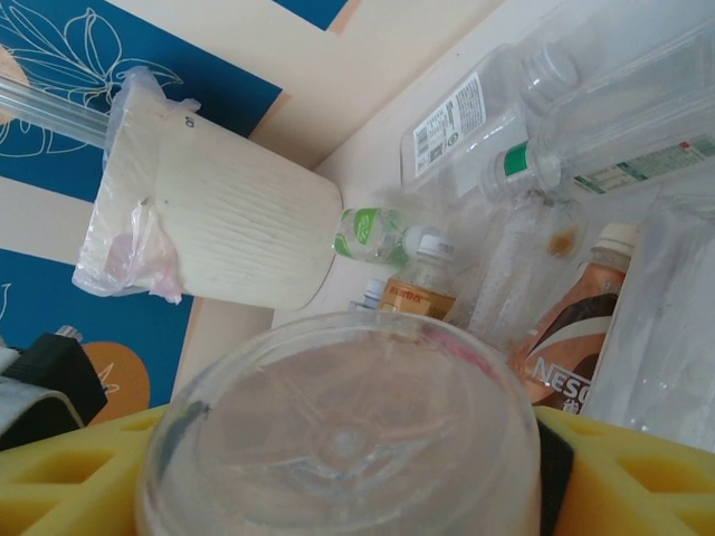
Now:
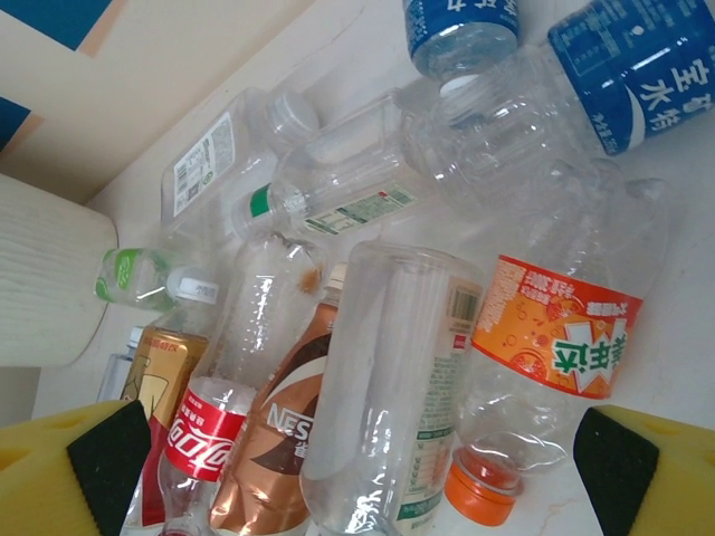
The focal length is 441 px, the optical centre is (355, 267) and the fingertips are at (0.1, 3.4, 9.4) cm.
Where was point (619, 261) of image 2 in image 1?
out of view
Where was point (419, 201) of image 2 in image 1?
out of view
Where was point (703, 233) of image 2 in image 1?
out of view
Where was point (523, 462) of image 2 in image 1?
out of view
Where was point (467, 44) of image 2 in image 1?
out of view
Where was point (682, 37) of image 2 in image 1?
out of view
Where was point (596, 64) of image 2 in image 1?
out of view
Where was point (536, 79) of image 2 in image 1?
out of view
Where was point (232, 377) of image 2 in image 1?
[488, 330]
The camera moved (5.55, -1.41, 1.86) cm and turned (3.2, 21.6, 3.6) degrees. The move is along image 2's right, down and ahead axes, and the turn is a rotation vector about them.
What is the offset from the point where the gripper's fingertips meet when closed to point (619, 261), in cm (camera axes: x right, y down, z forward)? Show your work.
Same point in image 1: out of view, so can't triangulate
Estimated depth ≈ 15.8 cm
Right of the camera = (x - centre x) * depth / focal length = (619 - 355) * 15.8 / 441 = 9.5 cm
Down from the camera = (y - centre y) * depth / focal length = (261 - 267) * 15.8 / 441 = -0.2 cm
From the fingertips = (right, down, depth) - fingertips = (9.5, -0.2, 15.8) - (0.1, 3.4, 9.4) = (9.4, -3.6, 6.4) cm
Between the fingers? no
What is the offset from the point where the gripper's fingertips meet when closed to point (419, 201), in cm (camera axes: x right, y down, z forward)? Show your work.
Same point in image 1: out of view, so can't triangulate
Estimated depth ≈ 26.4 cm
Right of the camera = (x - centre x) * depth / focal length = (419 - 355) * 26.4 / 441 = 3.8 cm
Down from the camera = (y - centre y) * depth / focal length = (201 - 267) * 26.4 / 441 = -4.0 cm
From the fingertips = (right, down, depth) - fingertips = (3.8, -4.0, 26.4) - (0.1, 3.4, 9.4) = (3.7, -7.4, 17.0) cm
Between the fingers? no
